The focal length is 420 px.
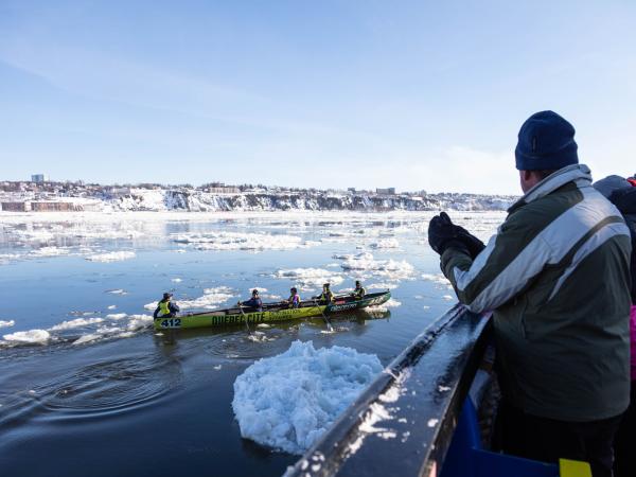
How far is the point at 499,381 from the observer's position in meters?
2.04

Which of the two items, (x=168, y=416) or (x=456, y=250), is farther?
(x=168, y=416)

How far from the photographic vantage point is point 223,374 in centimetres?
1174

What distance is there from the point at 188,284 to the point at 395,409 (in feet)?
73.1

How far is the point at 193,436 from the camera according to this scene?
8.55 m

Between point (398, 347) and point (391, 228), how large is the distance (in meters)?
53.6

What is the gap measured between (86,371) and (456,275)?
12594mm

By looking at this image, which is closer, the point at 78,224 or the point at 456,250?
the point at 456,250

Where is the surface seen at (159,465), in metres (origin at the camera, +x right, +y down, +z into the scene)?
(-2.92, 4.19, 7.64)

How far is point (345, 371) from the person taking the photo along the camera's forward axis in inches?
375

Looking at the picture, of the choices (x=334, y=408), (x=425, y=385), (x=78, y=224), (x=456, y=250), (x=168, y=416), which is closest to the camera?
(x=425, y=385)

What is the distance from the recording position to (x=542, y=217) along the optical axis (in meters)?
1.66

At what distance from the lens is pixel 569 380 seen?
171 cm

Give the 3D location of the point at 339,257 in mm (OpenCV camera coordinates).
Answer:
(1706, 1457, 32594)

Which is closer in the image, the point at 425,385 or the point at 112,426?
the point at 425,385

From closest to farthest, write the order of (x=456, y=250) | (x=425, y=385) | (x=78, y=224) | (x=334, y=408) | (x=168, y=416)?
1. (x=425, y=385)
2. (x=456, y=250)
3. (x=334, y=408)
4. (x=168, y=416)
5. (x=78, y=224)

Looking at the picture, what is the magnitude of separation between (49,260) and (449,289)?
26.7 meters

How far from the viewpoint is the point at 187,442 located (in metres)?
8.33

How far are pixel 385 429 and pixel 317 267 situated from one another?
88.4ft

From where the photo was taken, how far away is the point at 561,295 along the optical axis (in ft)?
5.44

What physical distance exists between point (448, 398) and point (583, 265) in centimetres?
75

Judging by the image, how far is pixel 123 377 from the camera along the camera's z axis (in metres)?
11.5

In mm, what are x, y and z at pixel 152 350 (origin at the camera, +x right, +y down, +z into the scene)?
(-5423, 3656, 13570)
